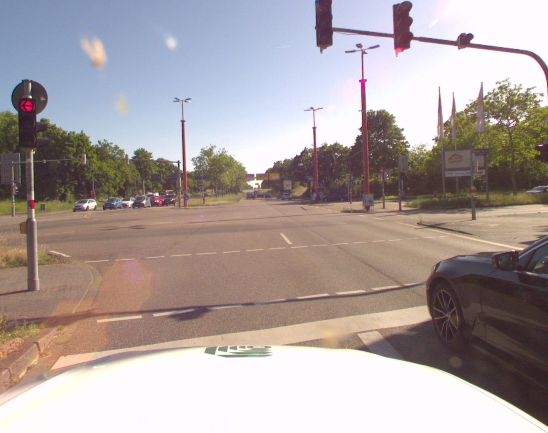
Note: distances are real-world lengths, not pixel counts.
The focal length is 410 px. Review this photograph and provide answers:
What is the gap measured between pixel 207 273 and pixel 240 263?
4.43 feet

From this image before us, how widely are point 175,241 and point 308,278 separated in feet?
22.9

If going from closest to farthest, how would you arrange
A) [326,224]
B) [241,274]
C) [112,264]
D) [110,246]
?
[241,274]
[112,264]
[110,246]
[326,224]

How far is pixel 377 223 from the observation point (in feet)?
64.7

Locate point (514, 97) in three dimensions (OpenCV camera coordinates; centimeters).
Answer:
(2009, -1001, 3633)

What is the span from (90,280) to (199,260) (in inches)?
113

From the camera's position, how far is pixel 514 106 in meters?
36.3

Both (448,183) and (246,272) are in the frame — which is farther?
(448,183)

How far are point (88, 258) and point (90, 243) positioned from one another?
3017 mm

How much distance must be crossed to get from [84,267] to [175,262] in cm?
200

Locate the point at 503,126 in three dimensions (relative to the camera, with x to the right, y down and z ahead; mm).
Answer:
(19676, -7810, 37351)

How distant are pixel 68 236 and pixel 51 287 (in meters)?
9.44

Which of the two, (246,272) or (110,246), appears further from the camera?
(110,246)

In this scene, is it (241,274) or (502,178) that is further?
(502,178)

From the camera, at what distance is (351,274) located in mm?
7950

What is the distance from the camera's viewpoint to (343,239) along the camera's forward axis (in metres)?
13.5

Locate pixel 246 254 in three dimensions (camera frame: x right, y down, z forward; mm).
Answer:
(-765, 953, 10443)

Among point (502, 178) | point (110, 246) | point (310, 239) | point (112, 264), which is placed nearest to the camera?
point (112, 264)

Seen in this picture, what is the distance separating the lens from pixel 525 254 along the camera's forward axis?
3309 millimetres

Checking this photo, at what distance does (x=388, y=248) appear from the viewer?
1155 centimetres

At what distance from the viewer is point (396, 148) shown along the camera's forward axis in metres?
63.0

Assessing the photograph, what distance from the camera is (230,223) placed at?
67.6 feet

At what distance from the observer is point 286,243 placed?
12427 millimetres
